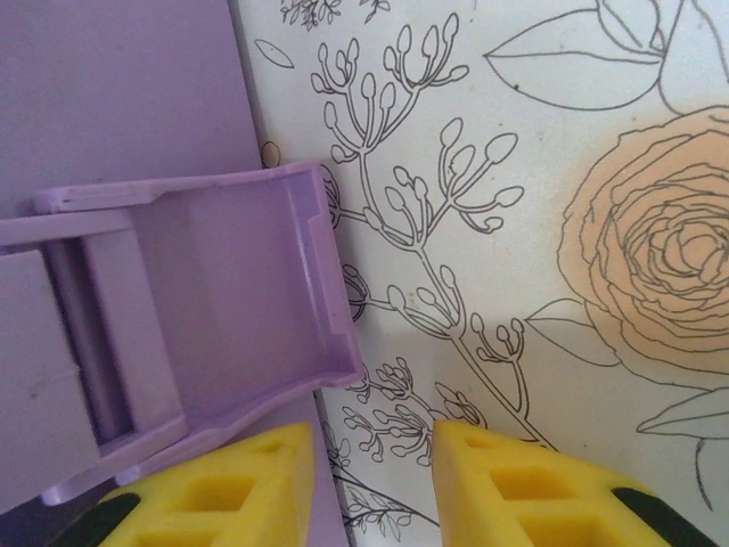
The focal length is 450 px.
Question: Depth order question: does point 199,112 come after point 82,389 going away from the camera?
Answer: yep

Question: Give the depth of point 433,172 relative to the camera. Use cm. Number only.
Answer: 8.5

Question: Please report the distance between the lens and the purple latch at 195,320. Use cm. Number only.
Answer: 8.0

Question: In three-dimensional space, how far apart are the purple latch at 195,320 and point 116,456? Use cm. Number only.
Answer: 2.5

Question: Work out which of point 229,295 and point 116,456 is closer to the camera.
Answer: point 116,456

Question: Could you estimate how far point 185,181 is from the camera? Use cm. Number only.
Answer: 7.7

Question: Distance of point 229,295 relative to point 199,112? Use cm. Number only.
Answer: 4.0

